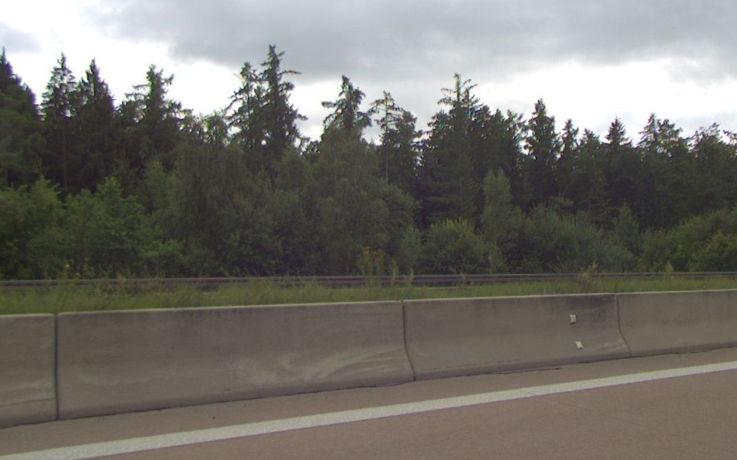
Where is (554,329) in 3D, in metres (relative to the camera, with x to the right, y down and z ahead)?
(2.33, 1.20, 8.46)

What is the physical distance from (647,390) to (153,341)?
4788mm

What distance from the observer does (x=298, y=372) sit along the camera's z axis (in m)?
6.45

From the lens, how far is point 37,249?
114 ft

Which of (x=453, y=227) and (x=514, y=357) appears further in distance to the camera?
(x=453, y=227)

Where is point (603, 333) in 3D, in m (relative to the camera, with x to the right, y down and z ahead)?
(3.10, 1.31, 8.89)

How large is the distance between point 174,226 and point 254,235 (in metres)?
6.63

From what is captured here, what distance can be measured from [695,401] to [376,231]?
3894 cm

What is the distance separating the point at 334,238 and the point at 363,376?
37684 mm

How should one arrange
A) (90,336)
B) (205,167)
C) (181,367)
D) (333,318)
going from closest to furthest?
(90,336)
(181,367)
(333,318)
(205,167)

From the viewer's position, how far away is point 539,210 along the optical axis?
186 ft

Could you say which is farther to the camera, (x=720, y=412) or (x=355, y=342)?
(x=355, y=342)

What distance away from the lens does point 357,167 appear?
149 ft

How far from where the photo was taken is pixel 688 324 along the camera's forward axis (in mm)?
9916

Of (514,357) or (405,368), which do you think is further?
(514,357)

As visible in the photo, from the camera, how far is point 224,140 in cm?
4274

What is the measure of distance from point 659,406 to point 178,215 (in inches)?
1584

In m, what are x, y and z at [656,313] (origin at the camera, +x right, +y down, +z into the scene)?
(4.07, 1.15, 9.58)

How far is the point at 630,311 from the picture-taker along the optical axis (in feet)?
30.5

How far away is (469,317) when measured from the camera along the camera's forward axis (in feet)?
25.6

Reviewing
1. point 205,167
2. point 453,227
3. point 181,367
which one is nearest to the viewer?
point 181,367

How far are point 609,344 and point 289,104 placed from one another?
72.6 meters

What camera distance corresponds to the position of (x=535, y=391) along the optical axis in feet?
21.4
